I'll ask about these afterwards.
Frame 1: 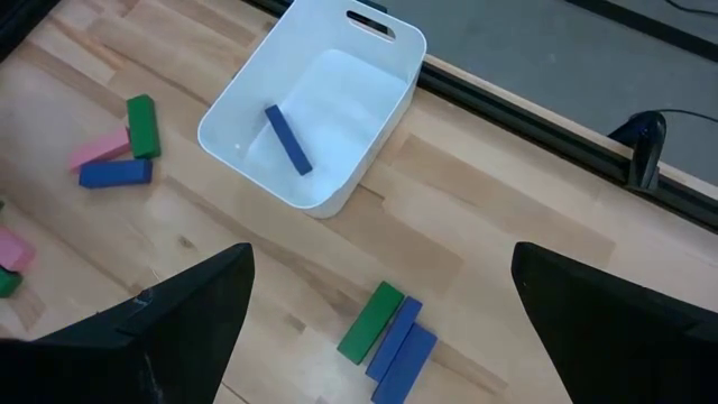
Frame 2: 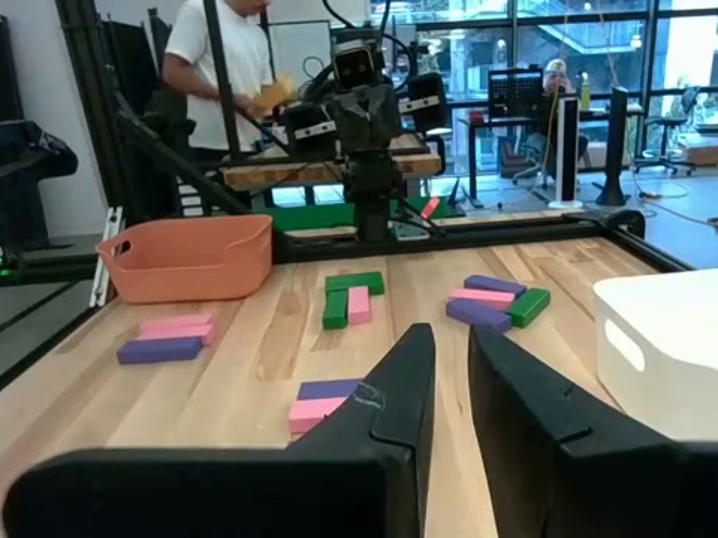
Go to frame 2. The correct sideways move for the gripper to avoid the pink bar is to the left.
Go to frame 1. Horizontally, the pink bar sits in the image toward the left.
